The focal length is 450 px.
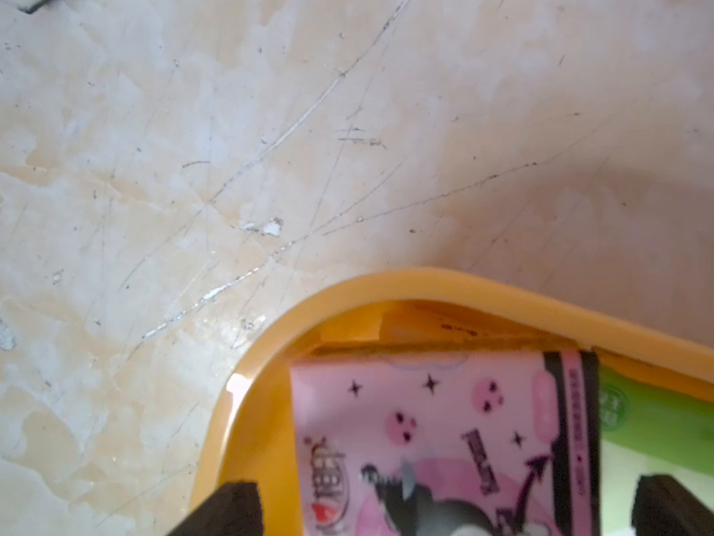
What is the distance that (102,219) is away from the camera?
185mm

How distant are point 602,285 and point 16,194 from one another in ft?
0.710

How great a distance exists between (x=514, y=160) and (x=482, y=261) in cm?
3.4

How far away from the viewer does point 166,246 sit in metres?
0.179

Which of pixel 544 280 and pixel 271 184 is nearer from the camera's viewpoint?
pixel 544 280

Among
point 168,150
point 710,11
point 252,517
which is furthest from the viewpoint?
point 168,150

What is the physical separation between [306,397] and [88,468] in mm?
136

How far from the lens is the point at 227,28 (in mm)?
165

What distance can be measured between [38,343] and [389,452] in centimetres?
15.9

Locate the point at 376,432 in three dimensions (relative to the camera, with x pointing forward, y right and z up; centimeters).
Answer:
(10.4, 0.5, -3.5)

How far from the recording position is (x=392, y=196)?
155 millimetres

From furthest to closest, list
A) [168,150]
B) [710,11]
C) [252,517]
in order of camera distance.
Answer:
1. [168,150]
2. [710,11]
3. [252,517]

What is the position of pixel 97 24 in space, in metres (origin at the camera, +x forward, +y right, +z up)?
(0.177, -0.089, 0.081)

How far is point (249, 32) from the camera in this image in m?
0.163

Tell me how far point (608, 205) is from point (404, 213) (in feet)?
0.228

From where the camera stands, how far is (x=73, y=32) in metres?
0.180

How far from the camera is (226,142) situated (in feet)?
0.555

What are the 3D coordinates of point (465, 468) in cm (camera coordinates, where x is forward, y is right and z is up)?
(9.8, 2.5, -4.2)

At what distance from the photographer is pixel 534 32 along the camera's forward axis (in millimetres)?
137

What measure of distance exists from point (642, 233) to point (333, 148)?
10.9 centimetres

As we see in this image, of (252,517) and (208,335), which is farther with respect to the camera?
(208,335)

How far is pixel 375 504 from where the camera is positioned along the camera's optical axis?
0.104m
